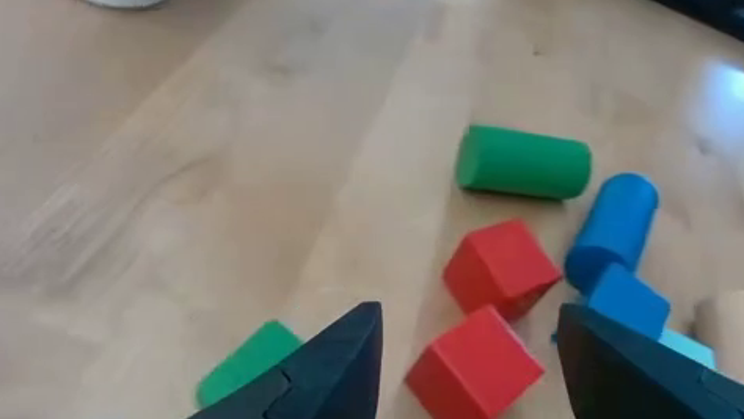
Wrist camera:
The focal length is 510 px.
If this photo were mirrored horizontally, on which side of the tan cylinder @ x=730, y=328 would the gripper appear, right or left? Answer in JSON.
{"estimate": "right"}
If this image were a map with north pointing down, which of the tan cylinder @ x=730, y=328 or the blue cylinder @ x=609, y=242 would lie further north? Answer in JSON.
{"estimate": "the tan cylinder"}
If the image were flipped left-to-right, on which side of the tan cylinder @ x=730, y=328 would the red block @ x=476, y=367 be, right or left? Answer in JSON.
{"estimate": "right"}
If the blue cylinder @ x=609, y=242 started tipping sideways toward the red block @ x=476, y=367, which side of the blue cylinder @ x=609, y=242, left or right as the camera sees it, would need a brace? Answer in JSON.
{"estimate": "left"}
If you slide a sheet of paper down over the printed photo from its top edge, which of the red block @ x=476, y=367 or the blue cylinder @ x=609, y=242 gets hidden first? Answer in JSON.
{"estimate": "the blue cylinder"}
